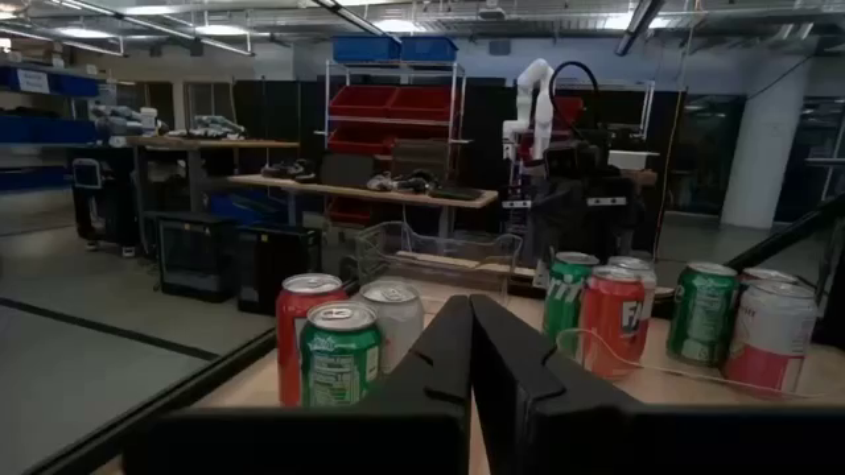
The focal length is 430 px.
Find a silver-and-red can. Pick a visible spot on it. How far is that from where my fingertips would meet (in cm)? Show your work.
Where the fingertips would meet: at (465, 316), depth ≈ 11.0 cm
Silver-and-red can: at (775, 316), depth ≈ 45.3 cm
Forward = object depth - fingertip depth = 45.3 - 11.0 = 34.3 cm
Right of the fingertips ≈ 36.5 cm
Down from the fingertips ≈ 6.1 cm
Straight-line distance = sqrt(forward^2 + right^2 + down^2) = sqrt(34.3^2 + 36.5^2 + 6.1^2) = 50.5 cm
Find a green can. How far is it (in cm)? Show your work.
Position in the image: (341, 337)
Edge pixels: (301, 353), (378, 353)
Size in the image = 378 - 301 = 77 px
Real size ≈ 5.5 cm
Depth = focal length * real size / size in the image = 430 * 5.5 / 77 = 30.7 cm
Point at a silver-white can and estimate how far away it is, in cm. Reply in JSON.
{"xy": [388, 296], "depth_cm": 38.1}
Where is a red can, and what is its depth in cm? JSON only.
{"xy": [309, 289], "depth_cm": 38.1}
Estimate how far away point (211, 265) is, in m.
2.687
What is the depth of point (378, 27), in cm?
439.1
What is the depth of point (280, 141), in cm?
420.8
